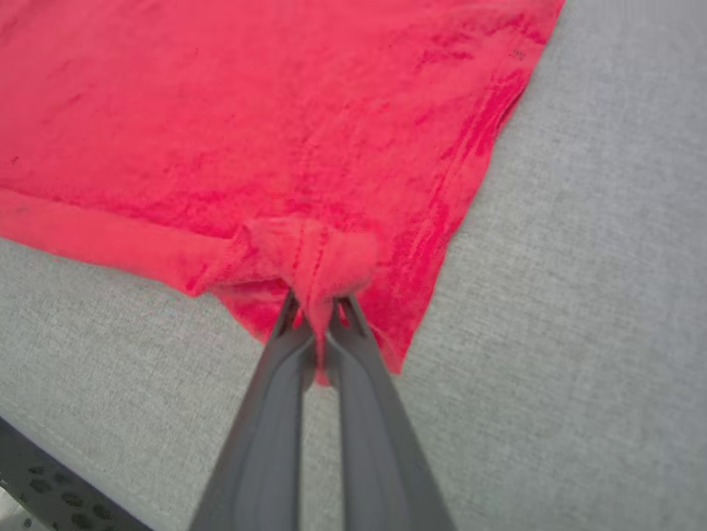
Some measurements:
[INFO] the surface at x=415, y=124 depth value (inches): 7.3
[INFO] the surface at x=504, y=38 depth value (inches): 8.1
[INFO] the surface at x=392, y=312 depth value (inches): 6.2
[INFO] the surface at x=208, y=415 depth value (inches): 5.9
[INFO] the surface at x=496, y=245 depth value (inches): 6.6
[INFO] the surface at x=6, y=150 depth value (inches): 7.2
